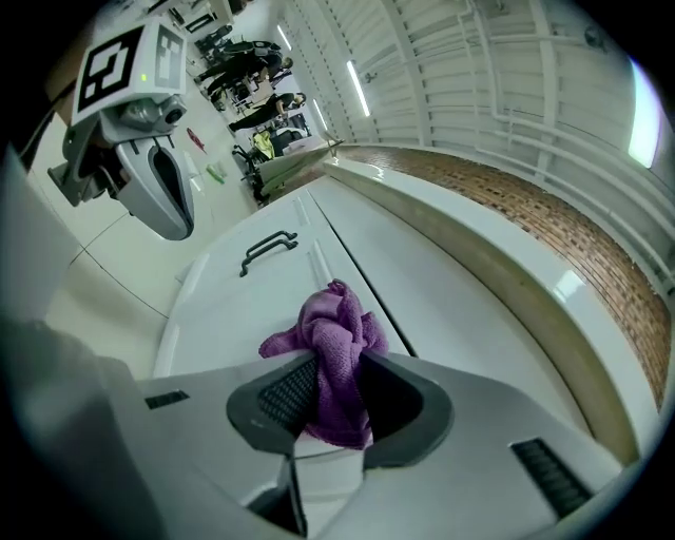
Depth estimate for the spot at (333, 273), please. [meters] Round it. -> I'd estimate 0.19 m.
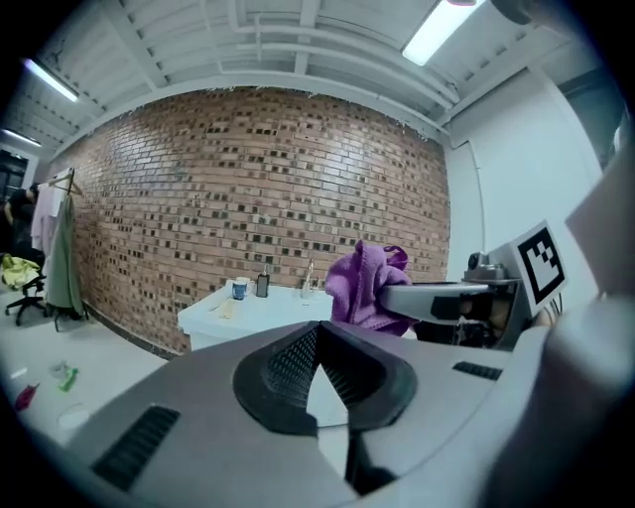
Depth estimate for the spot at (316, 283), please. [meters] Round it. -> I'd estimate 0.97 m.
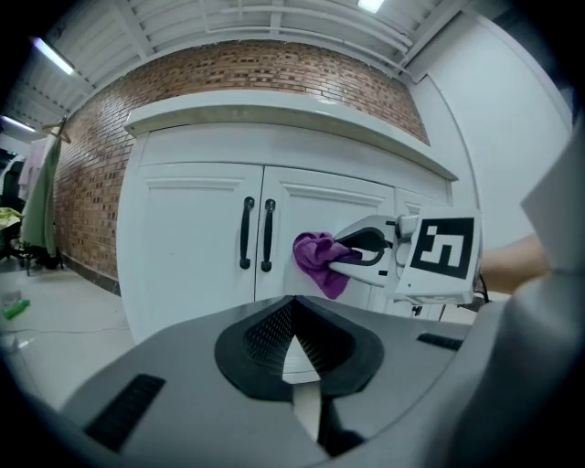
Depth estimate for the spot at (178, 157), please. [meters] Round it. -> I'd estimate 0.20 m.
